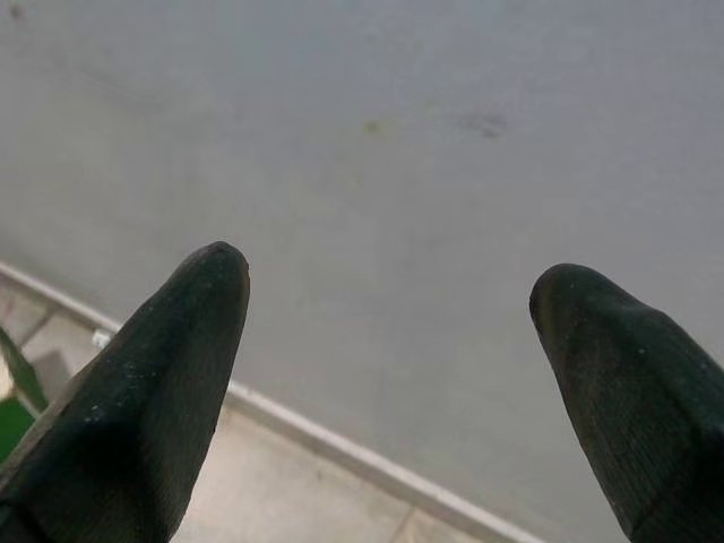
1. Could you tell me how far apart the spot at x=215, y=25 and the spot at x=77, y=91 really are?
7.6 inches.
2. What's the z-distance of the spot at x=162, y=138 from the camera?
15.5 inches.
3. Depth check: which is nearer the camera, the spot at x=355, y=252 or the spot at x=317, y=35?
The spot at x=317, y=35.
4. Please tell me the depth of the spot at x=215, y=25 as seen from the camera.
11.4 inches.
5. How far does the camera sit from the spot at x=33, y=263?
32.6 inches.
6. Pick the nearer of the spot at x=210, y=515 and the spot at x=77, y=91.
The spot at x=77, y=91.
